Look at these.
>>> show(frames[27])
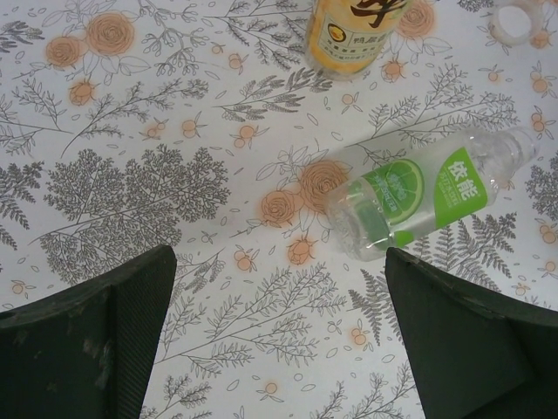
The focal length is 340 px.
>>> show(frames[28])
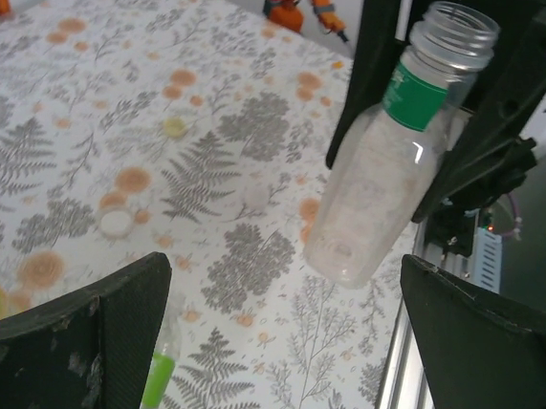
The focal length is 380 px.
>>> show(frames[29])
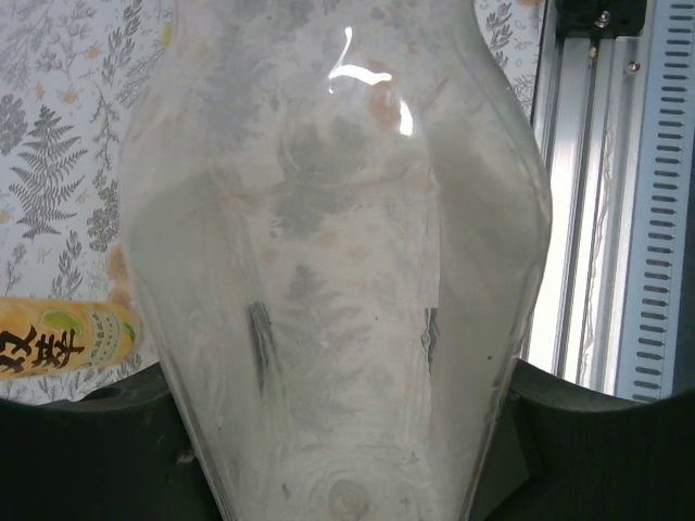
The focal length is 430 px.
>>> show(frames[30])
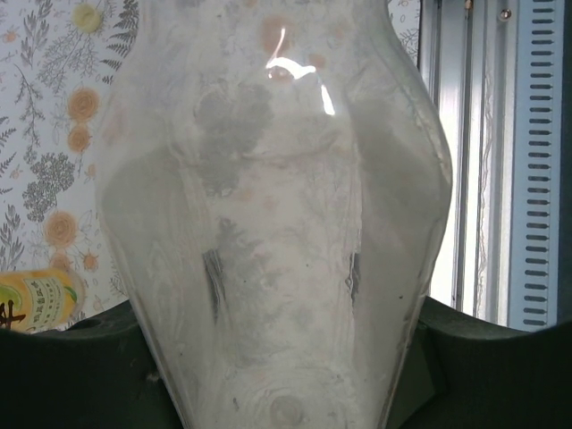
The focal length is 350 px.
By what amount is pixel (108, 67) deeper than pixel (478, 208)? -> 7.4cm
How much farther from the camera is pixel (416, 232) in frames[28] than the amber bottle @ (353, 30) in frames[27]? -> 31.5cm
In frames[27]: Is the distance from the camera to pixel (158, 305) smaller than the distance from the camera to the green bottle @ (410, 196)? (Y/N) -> Y
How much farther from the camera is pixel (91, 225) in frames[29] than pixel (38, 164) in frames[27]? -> 18.3cm
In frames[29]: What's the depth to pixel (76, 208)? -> 46.2cm
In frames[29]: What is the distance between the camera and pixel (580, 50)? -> 38.7cm
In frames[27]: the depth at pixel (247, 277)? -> 27.1cm
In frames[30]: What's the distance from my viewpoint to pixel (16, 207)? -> 40.8cm
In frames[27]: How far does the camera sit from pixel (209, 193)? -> 27.6cm
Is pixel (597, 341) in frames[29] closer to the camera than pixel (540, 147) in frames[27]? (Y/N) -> N
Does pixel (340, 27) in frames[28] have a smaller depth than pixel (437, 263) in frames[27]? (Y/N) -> N
